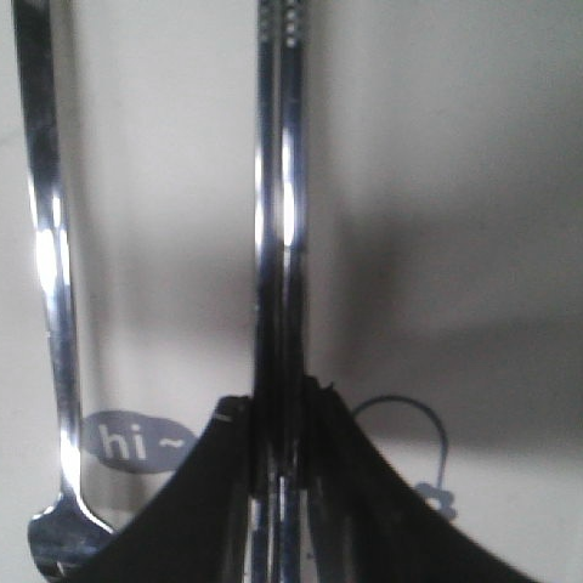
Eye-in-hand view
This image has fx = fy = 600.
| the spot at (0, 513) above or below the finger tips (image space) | below |
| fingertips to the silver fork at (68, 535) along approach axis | 15 mm |
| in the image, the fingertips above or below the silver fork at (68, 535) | above |
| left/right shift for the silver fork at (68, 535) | 51 mm to the left |
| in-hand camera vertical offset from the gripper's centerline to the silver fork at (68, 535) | 37 mm down |
